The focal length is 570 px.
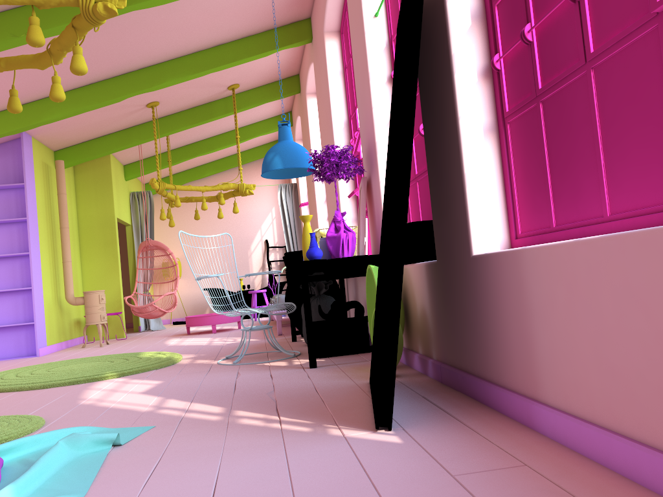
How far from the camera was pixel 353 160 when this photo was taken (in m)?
4.61

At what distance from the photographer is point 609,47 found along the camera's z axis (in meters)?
1.93

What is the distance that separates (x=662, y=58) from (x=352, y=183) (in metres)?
4.96

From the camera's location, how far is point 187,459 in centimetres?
226

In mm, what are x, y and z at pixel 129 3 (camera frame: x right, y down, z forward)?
(-1859, -2312, 5274)

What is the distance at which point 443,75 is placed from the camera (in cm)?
291

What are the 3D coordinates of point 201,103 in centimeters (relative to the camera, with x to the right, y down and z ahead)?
(-210, -245, 926)

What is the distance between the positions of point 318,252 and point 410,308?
3.03ft

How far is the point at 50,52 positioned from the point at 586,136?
348 centimetres

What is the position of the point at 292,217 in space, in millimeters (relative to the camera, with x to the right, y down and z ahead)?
(-788, -765, 11746)

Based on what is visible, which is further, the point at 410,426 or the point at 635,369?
the point at 410,426

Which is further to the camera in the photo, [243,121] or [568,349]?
[243,121]

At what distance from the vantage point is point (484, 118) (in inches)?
110

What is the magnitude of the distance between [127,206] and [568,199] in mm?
10188

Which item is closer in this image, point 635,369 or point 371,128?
point 635,369

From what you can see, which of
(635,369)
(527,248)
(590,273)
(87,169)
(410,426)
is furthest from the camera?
(87,169)

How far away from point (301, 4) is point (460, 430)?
6.19m

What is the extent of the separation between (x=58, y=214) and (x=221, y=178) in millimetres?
4985

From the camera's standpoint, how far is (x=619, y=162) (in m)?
1.94

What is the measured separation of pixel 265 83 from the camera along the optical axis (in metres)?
9.42

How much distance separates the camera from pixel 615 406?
1720mm

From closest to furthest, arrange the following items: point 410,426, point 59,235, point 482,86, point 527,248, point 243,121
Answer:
point 527,248, point 410,426, point 482,86, point 59,235, point 243,121

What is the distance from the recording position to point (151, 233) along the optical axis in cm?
1144
